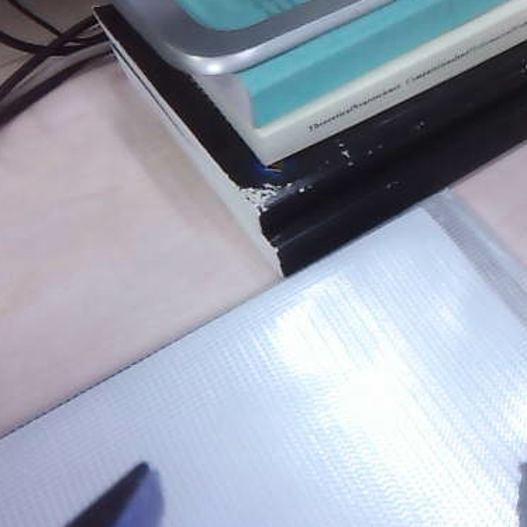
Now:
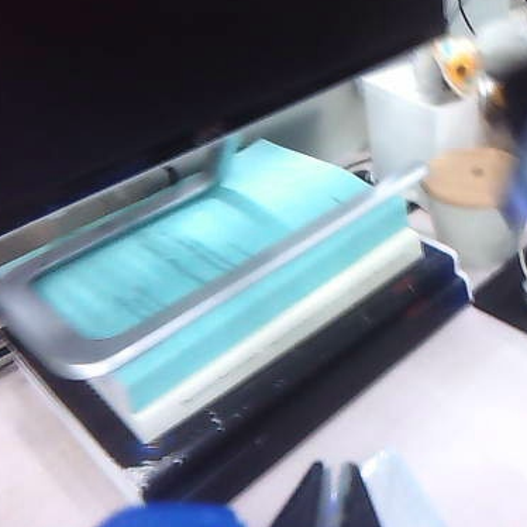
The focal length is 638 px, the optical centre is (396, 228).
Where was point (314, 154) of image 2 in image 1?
out of view
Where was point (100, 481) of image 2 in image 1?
[209, 197]
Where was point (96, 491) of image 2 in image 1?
[205, 207]
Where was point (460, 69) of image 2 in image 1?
out of view
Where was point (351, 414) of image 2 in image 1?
[489, 177]
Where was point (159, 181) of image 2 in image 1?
out of view
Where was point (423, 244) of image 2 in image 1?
out of view
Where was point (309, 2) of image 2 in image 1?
out of view
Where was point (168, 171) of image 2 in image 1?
out of view
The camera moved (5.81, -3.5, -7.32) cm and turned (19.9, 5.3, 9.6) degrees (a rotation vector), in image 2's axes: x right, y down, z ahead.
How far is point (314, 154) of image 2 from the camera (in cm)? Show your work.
Same point in image 1: out of view, so can't triangulate
Depth by eye ≈ 74.7 cm
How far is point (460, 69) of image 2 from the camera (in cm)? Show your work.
Same point in image 1: out of view, so can't triangulate
Depth by eye ≈ 60.3 cm
